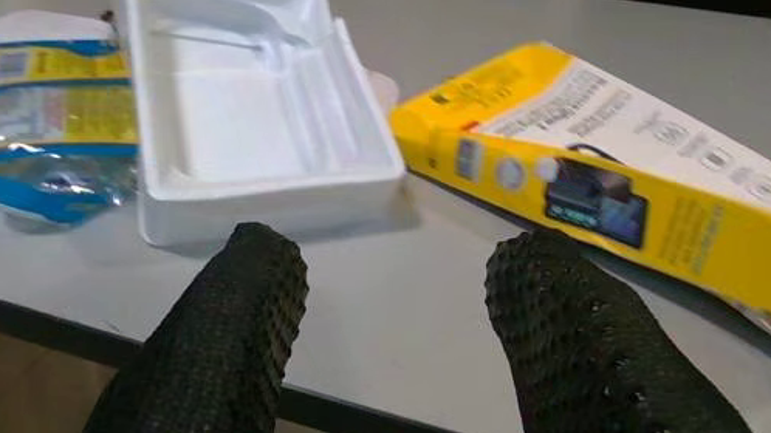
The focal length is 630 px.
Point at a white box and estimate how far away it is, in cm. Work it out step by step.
Position in the image: (263, 126)
Opposite edges: (134, 96), (362, 70)
Apparent span = √((362 - 134)² + (96 - 70)²) = 229 px
Physical span ≈ 9.7 cm
Distance from the camera = focal length · physical span / apparent span = 630 · 9.7 / 229 = 26.7 cm
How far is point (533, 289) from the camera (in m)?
0.086
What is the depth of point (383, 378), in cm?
19.6
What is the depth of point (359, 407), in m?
0.186
